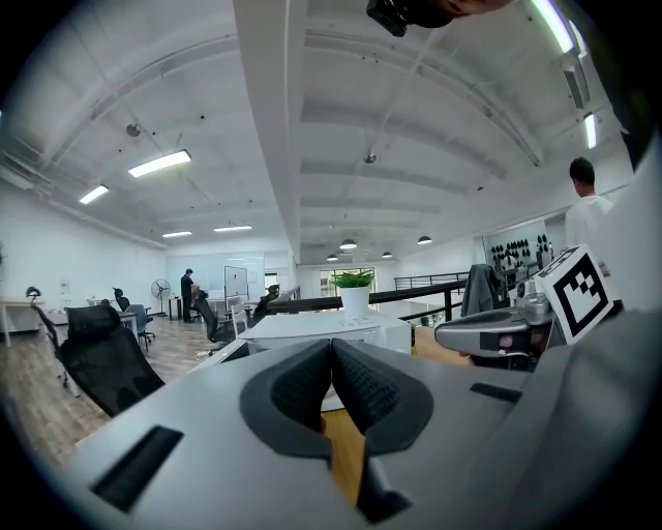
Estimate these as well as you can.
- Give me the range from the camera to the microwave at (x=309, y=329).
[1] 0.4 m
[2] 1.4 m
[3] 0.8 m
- 1
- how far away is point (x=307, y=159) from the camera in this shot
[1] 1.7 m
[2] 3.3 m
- 2
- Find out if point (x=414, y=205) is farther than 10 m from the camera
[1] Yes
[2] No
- 2
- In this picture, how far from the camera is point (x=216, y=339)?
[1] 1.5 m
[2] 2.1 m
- 2
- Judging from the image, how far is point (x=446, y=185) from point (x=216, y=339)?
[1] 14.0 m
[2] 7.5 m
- 2
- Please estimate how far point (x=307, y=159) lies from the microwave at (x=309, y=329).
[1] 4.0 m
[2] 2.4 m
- 1
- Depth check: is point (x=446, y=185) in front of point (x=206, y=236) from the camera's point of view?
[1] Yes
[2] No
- 1
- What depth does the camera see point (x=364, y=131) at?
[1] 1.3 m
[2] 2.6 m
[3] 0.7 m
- 2
